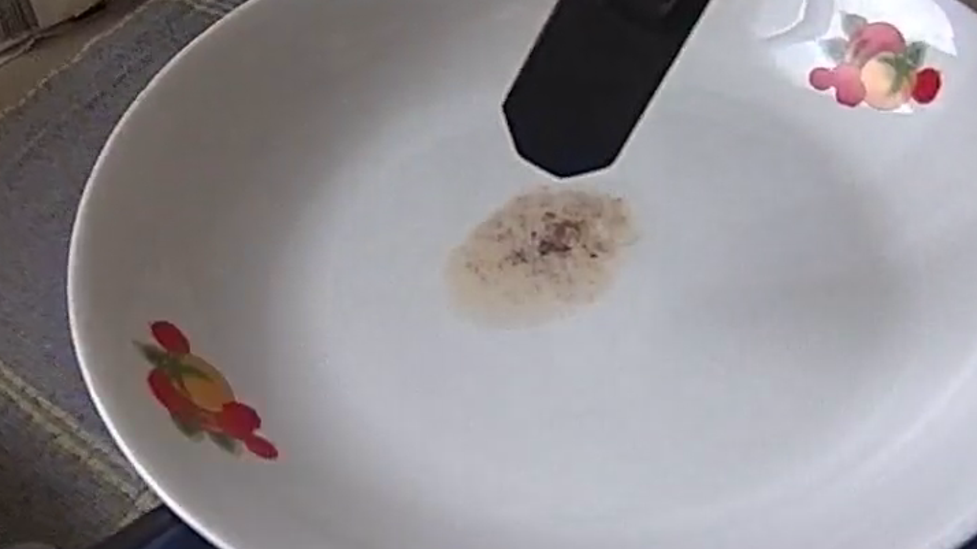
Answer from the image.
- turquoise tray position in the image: No turquoise tray visible
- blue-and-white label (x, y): Not in view
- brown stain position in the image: (x=545, y=256)
